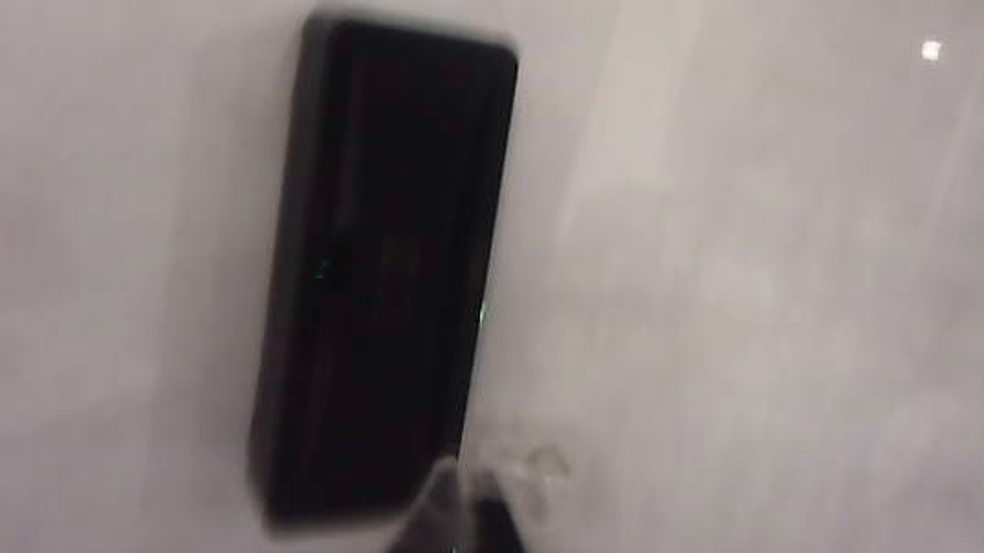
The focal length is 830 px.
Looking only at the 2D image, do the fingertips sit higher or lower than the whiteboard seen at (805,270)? Lower.
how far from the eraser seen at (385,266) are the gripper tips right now 12.4 cm.
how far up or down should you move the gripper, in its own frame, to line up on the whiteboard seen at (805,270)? Down by 9.9 cm.
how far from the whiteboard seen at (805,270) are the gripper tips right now 22.8 cm.
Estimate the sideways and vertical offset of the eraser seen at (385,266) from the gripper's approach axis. Left by 3.3 cm; down by 4.8 cm.
